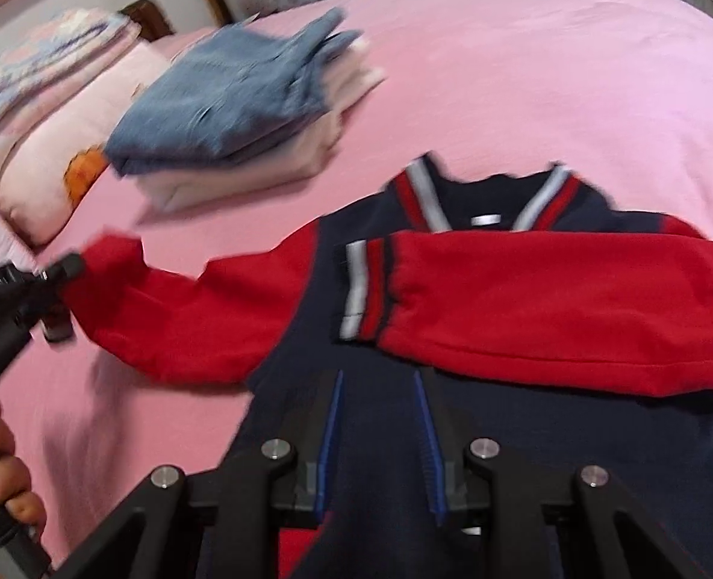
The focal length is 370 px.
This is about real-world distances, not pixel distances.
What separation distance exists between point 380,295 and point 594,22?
66.8cm

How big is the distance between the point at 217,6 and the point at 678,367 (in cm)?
265.8

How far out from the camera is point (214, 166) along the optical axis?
1.169 ft

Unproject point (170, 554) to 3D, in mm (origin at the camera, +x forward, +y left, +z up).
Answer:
(49, 35, -49)

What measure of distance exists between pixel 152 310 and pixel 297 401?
154mm

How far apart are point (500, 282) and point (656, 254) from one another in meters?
0.108

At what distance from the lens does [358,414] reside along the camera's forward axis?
0.197 meters

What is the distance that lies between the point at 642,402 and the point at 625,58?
485 mm

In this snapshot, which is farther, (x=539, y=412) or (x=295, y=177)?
(x=295, y=177)

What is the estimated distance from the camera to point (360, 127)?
39.0cm

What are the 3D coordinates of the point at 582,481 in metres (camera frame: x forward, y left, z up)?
(0.059, -0.047, -0.041)

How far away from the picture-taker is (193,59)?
1.361 ft

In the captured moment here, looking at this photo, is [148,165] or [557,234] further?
[148,165]

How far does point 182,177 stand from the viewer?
1.246 ft

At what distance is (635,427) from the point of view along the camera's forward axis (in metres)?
0.138

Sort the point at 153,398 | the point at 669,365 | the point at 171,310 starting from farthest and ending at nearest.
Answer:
the point at 171,310 → the point at 153,398 → the point at 669,365

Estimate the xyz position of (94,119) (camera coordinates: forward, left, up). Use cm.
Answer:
(62.6, 61.2, 38.4)

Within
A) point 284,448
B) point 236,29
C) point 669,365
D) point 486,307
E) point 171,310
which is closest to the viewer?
point 284,448

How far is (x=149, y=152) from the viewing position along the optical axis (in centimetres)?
34.4

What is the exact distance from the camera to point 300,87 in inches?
12.05

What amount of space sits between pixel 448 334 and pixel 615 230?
0.138m

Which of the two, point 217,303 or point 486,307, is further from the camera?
point 217,303

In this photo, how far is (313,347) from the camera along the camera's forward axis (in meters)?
0.229
